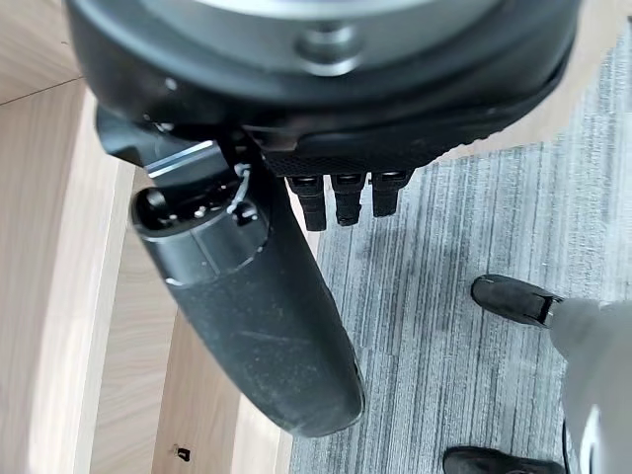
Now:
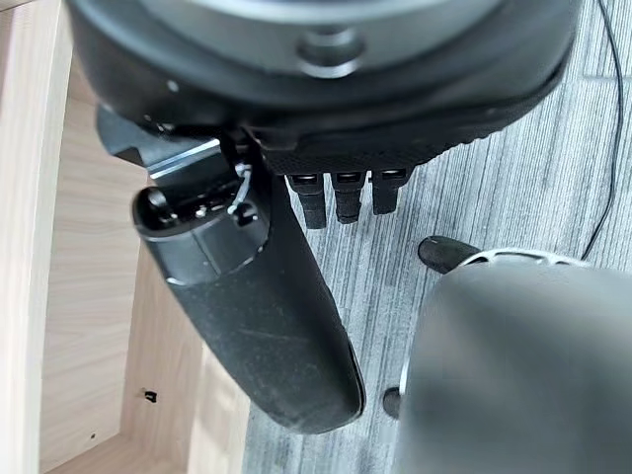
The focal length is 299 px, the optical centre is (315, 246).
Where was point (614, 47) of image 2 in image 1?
out of view
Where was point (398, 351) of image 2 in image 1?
[456, 404]
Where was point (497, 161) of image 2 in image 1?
[550, 195]
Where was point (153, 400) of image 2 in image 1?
[186, 458]
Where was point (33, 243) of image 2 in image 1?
[95, 297]
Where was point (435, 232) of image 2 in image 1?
[489, 270]
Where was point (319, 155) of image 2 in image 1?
on the gripper
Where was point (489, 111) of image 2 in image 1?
on the gripper
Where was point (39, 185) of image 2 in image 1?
[106, 238]
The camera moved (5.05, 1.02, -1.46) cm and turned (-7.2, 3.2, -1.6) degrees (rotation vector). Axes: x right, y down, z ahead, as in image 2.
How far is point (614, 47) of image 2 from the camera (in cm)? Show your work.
Same point in image 1: out of view, so can't triangulate
Estimated depth ≈ 45.6 cm
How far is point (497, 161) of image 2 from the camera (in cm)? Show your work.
Same point in image 1: (550, 195)
Lens distortion: small
With the camera's turn undone = (550, 195) rotated by (7.2, -3.2, 1.6) degrees = (532, 165)
Disparity in x = 532 - 497 = 35 px
Pixels from centre = 532 - 315 = 217 px
Depth = (focal length · move right - pixels from centre · move ahead) / disparity = (299 · 5.05 - 217 · (-1.46)) / 35 = (1509.95 - (-316.82)) / 35 = 1826.77 / 35 = 52.2 cm
